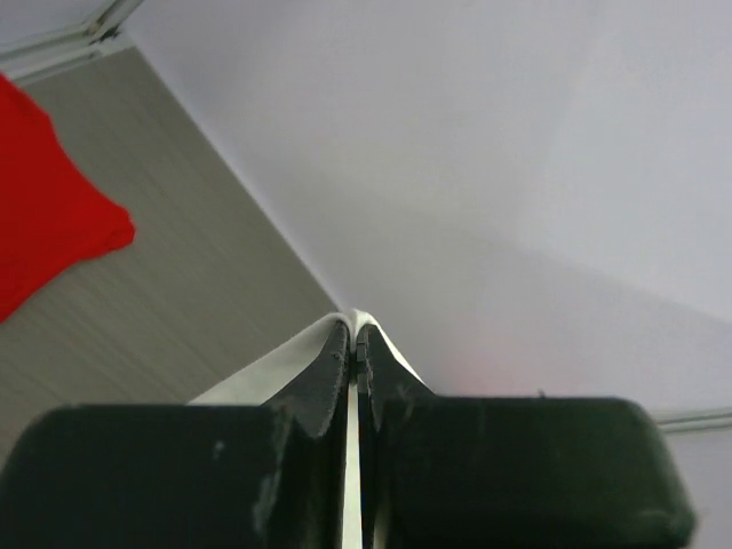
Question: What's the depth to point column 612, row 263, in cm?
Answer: Looks like 76.8 centimetres.

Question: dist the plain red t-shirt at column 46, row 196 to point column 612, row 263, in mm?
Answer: The distance is about 831 millimetres.

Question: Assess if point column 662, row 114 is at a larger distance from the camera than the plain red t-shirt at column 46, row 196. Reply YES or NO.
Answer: YES

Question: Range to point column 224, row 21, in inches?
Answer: Its depth is about 26.4 inches.

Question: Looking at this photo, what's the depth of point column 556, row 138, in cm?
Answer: The depth is 66.4 centimetres.

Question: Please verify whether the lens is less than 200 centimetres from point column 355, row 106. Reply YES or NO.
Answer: YES

